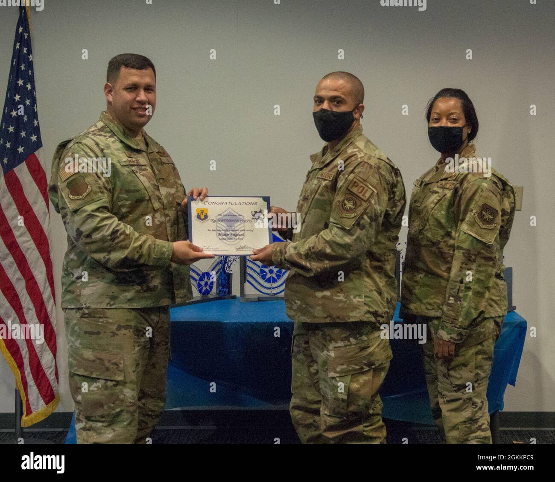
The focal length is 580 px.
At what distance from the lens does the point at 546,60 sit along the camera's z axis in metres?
3.61

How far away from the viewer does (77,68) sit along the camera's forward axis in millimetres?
3658

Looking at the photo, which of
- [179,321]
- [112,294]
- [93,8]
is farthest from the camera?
[93,8]

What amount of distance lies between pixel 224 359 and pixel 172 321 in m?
0.34

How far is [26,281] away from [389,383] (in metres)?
2.12

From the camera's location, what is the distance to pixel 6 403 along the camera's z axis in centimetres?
369

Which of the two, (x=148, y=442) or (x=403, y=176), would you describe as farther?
(x=403, y=176)

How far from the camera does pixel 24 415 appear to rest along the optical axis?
330 centimetres

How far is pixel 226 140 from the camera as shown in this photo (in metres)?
3.73

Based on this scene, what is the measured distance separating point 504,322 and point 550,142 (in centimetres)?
134

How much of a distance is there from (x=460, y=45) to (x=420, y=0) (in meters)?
0.37

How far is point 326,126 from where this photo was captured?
7.56ft

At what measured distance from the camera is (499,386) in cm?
297

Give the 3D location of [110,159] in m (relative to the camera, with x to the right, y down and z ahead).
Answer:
(-0.65, -0.32, 2.26)

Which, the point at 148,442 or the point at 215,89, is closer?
the point at 148,442

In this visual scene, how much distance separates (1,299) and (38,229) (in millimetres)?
441

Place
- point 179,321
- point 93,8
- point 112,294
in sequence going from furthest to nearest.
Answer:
1. point 93,8
2. point 179,321
3. point 112,294

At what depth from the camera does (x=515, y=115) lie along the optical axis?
3.65m

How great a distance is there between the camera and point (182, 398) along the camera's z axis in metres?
3.12

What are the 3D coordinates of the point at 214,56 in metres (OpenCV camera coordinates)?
(-0.40, -1.17, 3.68)

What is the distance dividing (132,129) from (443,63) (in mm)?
2170

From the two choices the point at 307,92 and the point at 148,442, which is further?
the point at 307,92

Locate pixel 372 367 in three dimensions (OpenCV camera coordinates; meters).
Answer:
(0.37, 0.49, 2.24)
